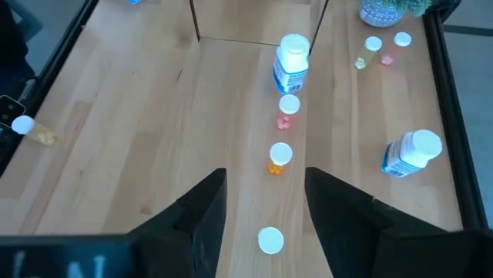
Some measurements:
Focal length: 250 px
The approach depth from the fingertips to the white cap near (271,239) is about 4.4 inches.
The lateral move that lines the hand up with the white cap near (271,239) is 0.7 inches to the right.
Measured at the fingertips, my distance to the white blue-labelled bottle near (293,49) is 10.5 inches.
With respect to the gripper tips, the lateral displacement of the white-capped bottle near (417,147) is 8.6 inches to the right.
Projected onto the approach axis, the distance from the fingertips to the white-capped bottle near (417,147) comes to 8.1 inches.
